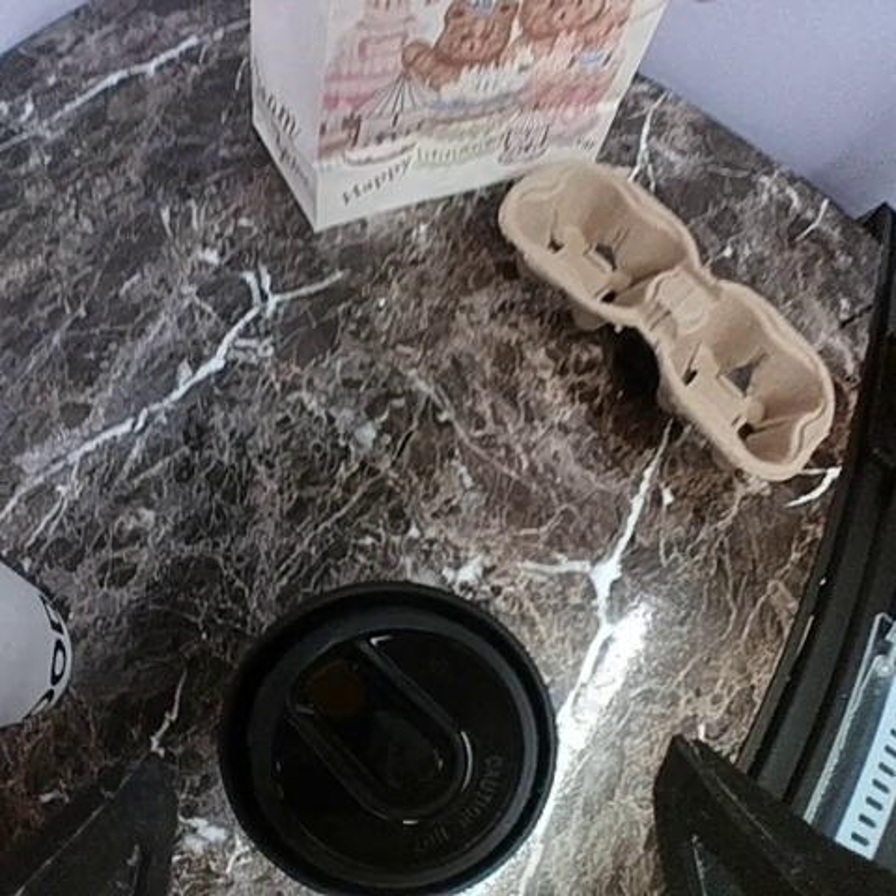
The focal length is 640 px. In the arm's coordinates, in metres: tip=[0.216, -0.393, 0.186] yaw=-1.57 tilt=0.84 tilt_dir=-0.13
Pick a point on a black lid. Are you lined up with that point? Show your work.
Black lid: at (387, 755)
Spot straight below the gripper: (383, 766)
Offset right in the image ≈ 0.002 m
Offset up in the image ≈ 0.002 m
Image right, in the arm's axes = (cos(yaw), sin(yaw)) = (cos(-1.57), sin(-1.57)) = (0.001, -1.000)
Image up, in the arm's axes = (-sin(yaw), cos(yaw)) = (1.000, 0.001)
Move = offset right × image right + offset up × image up = 0.002 × (0.001, -1.000) + 0.002 × (1.000, 0.001) = (0.002, -0.002) m
New position = tip + move = (0.216, -0.393) + (0.002, -0.002) = (0.218, -0.395) m
Distance to move = √(0.002² + (-0.002)²) = 0.003 m
Lined up (within 0.02 m)? 0.003 < 0.02, so yes
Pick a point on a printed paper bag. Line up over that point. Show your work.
Printed paper bag: at (391, 103)
Spot straight below the gripper: (383, 766)
Offset right in the image ≈ 0.005 m
Offset up in the image ≈ 0.279 m
Image right, in the arm's axes = (cos(yaw), sin(yaw)) = (cos(-1.57), sin(-1.57)) = (0.001, -1.000)
Image up, in the arm's axes = (-sin(yaw), cos(yaw)) = (1.000, 0.001)
Move = offset right × image right + offset up × image up = 0.005 × (0.001, -1.000) + 0.279 × (1.000, 0.001) = (0.279, -0.005) m
New position = tip + move = (0.216, -0.393) + (0.279, -0.005) = (0.495, -0.398) m
Distance to move = √(0.279² + (-0.005)²) = 0.279 m
Lined up already (within 0.02 m)? 0.279 ≥ 0.02, so no
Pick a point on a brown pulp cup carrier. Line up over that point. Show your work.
Brown pulp cup carrier: at (590, 232)
Spot straight below the gripper: (383, 766)
Offset right in the image ≈ 0.135 m
Offset up in the image ≈ 0.277 m
Image right, in the arm's axes = (cos(yaw), sin(yaw)) = (cos(-1.57), sin(-1.57)) = (0.001, -1.000)
Image up, in the arm's axes = (-sin(yaw), cos(yaw)) = (1.000, 0.001)
Move = offset right × image right + offset up × image up = 0.135 × (0.001, -1.000) + 0.277 × (1.000, 0.001) = (0.277, -0.135) m
New position = tip + move = (0.216, -0.393) + (0.277, -0.135) = (0.493, -0.528) m
Distance to move = √(0.277² + (-0.135)²) = 0.308 m
Lined up already (within 0.02 m)? 0.308 ≥ 0.02, so no
